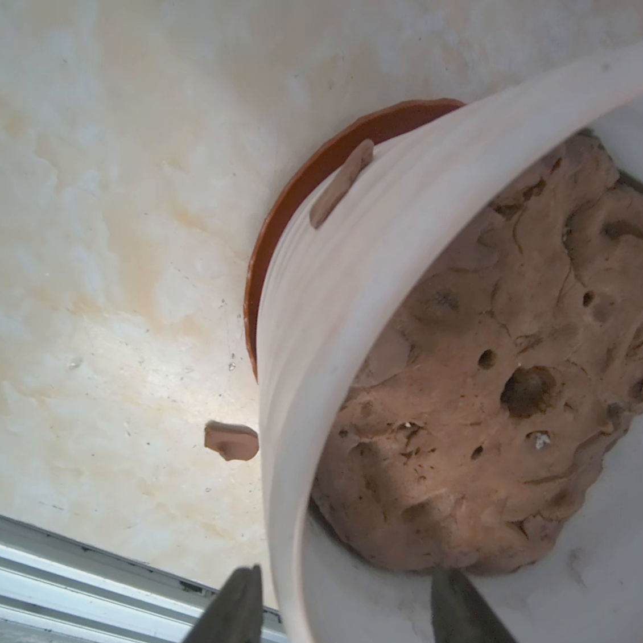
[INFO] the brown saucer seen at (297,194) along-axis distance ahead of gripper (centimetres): 15
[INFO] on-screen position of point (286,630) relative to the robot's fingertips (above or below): below
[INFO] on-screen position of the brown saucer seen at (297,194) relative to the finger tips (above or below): above
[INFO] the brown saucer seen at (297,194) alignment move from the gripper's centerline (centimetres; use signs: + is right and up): (-2, +7)
